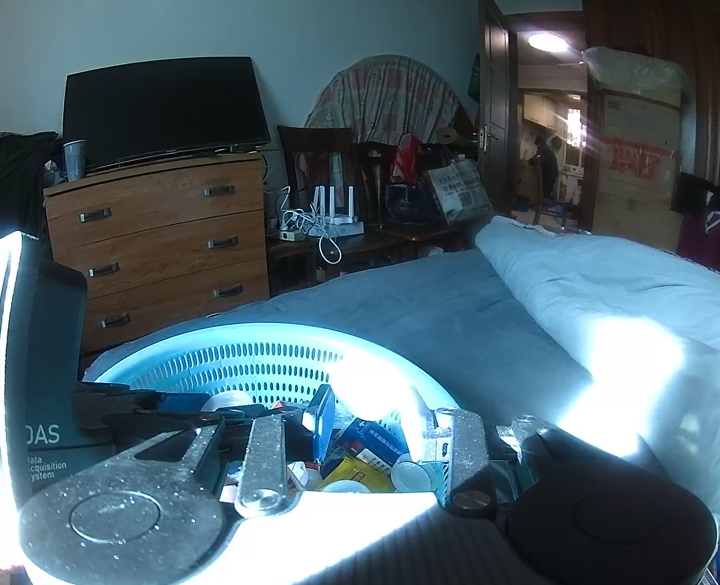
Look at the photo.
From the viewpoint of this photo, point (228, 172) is 1.23 m away.
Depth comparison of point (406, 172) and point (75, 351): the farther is point (406, 172).
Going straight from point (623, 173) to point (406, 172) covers 1.26 m.
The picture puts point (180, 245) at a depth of 1.20 m.
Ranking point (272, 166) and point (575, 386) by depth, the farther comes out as point (272, 166).
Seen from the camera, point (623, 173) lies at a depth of 1.26 m.
